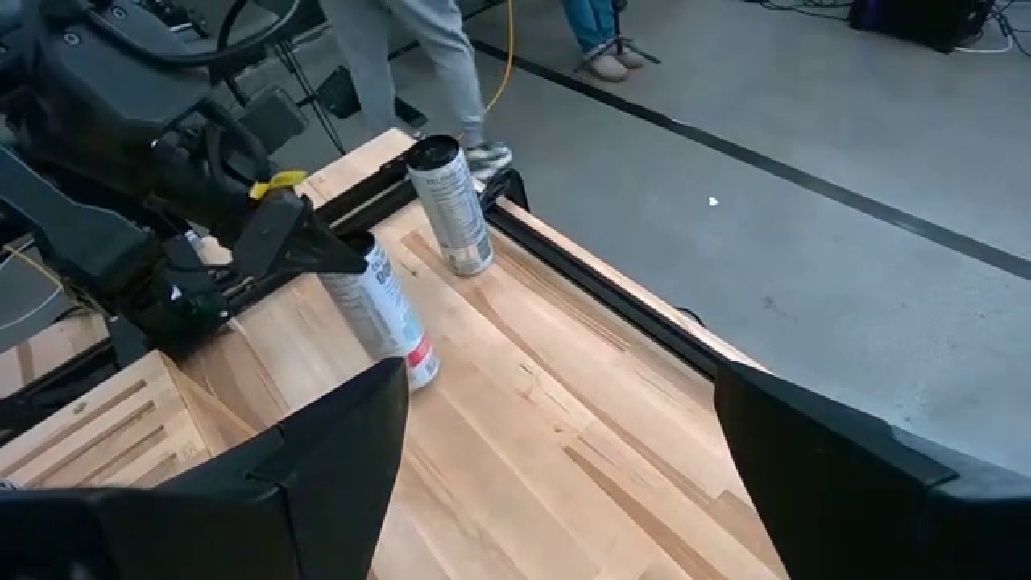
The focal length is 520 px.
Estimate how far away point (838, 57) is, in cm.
225.4
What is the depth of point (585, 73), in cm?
249.1
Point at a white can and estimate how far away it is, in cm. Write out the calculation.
Pixel: (371, 298)
Endpoints: (356, 331), (408, 299)
Size in pixels = sqrt((408 - 356)^2 + (331 - 299)^2) = 61 px
True size: about 5.2 cm
Depth = focal length * true size / size in pixels = 520 * 5.2 / 61 = 44.3 cm
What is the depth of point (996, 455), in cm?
116.0
